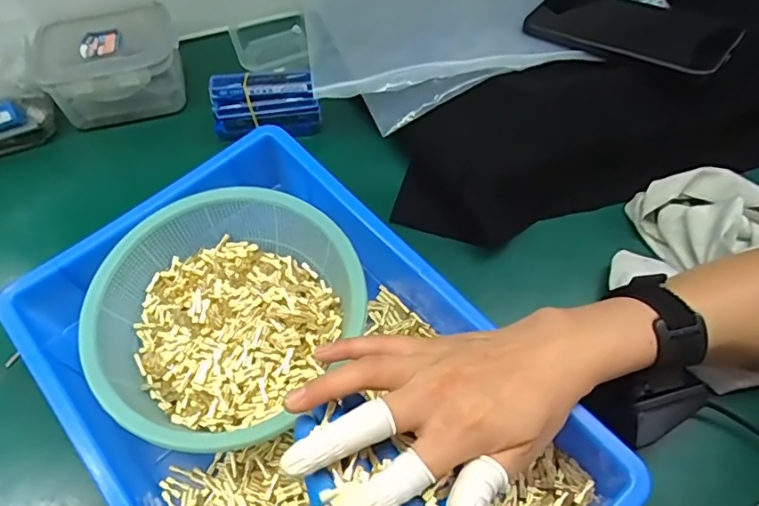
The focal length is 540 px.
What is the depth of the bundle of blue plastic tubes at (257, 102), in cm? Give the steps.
Opposite edges: (211, 108), (318, 101)
Physical size ≈ 9.8 cm
Size in pixels = sqrt((318 - 211)^2 + (108 - 101)^2) = 107 px
Depth = focal length * physical size / size in pixels = 540 * 9.8 / 107 = 49.5 cm
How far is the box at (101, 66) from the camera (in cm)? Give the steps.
Opposite edges: (38, 84), (180, 54)
Physical size ≈ 13.9 cm
Size in pixels = sqrt((180 - 38)^2 + (84 - 54)^2) = 145 px
Depth = focal length * physical size / size in pixels = 540 * 13.9 / 145 = 51.8 cm
